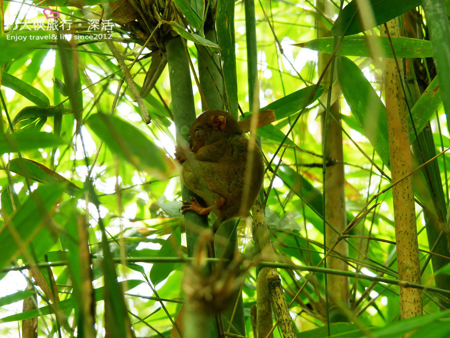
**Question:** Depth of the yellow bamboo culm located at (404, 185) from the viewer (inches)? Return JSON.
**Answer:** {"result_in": 26.3}

